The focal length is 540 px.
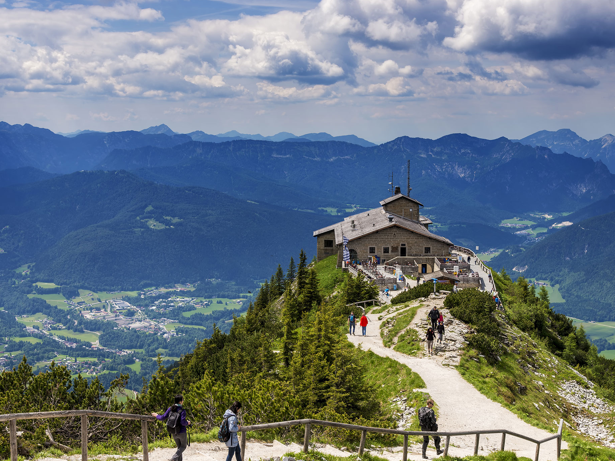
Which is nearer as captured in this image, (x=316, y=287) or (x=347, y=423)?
(x=347, y=423)

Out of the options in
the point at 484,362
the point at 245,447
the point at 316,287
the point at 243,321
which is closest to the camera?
the point at 245,447

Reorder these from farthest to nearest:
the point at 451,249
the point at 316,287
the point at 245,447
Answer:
the point at 451,249 → the point at 316,287 → the point at 245,447

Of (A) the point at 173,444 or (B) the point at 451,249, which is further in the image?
(B) the point at 451,249

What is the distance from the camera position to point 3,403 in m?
17.9

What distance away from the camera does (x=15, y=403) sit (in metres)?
18.3

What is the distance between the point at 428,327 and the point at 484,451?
14.0 meters

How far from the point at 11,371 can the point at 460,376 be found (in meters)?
19.7

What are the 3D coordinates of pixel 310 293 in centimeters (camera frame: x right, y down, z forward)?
(27, 550, 4704)

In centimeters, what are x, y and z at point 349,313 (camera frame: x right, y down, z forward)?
(330, 650, 4254)

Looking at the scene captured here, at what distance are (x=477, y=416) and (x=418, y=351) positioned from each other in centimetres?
786

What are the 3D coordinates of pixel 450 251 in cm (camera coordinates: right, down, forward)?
(1757, 265, 6689)

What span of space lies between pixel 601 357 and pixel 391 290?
1878 centimetres

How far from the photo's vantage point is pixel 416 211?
7747 centimetres

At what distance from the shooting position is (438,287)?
43.0 m

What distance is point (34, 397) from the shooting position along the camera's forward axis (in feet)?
64.2

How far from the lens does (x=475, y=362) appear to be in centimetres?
2804

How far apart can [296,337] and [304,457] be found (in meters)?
16.3

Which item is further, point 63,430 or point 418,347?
point 418,347

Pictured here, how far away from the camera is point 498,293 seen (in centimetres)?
5306

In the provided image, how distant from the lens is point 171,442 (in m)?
16.4

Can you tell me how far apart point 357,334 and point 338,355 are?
12.8 meters

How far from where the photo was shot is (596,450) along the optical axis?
18.2 meters
